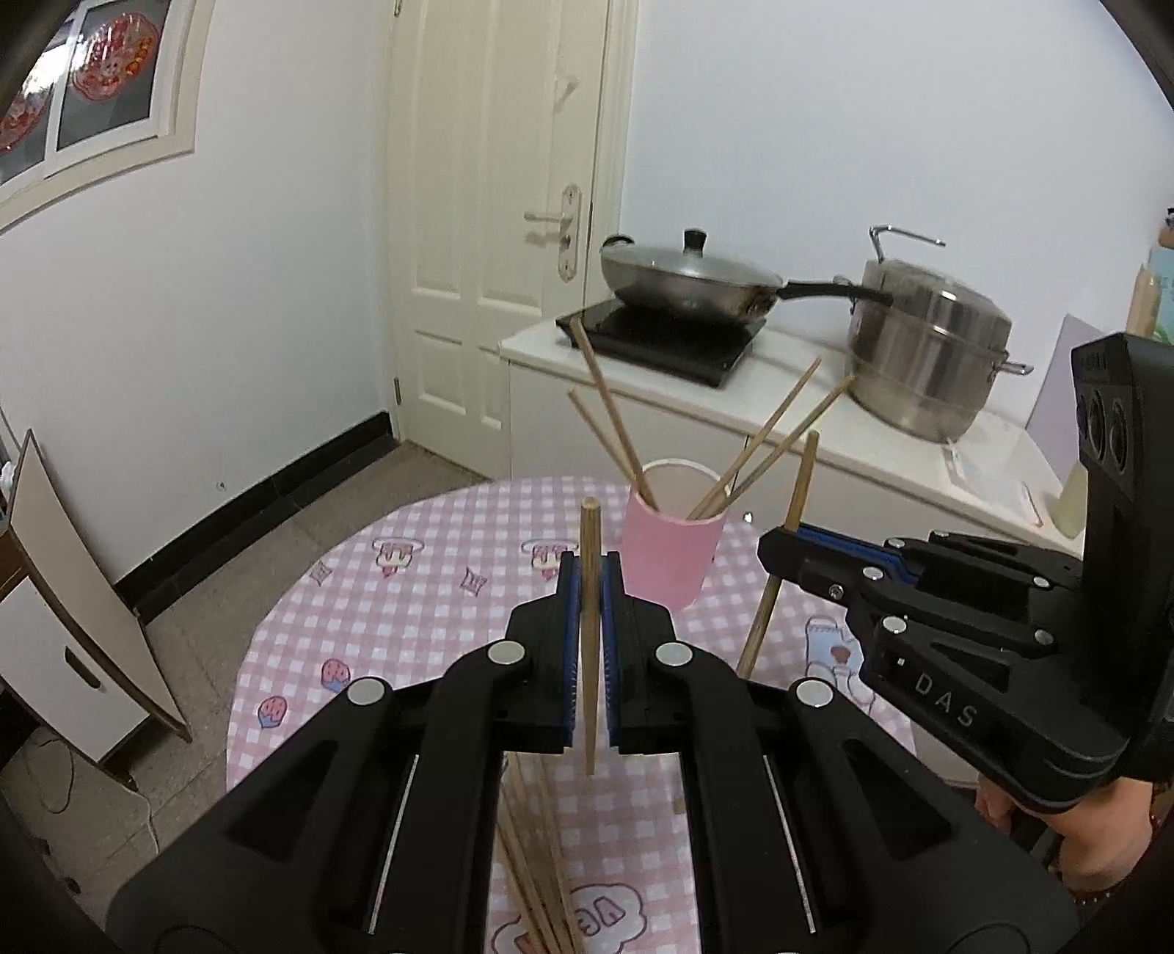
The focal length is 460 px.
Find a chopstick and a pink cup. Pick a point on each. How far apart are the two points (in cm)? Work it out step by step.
Chopstick: pixel (577, 326), depth: about 28.9 cm
Pink cup: pixel (666, 551), depth: about 33.0 cm
Gap across the image: about 16.9 cm
Depth gap = 33.0 - 28.9 = 4.1 cm
Distance = sqrt(gap across the image^2 + depth gap^2) = sqrt(16.9^2 + 4.1^2) = 17.4 cm
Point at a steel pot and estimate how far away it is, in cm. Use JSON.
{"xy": [687, 282], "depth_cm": 59.9}
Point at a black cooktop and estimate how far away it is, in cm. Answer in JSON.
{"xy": [698, 352], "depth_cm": 61.3}
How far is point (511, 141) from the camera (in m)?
0.974
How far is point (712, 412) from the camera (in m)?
0.556
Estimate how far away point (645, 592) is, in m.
0.362
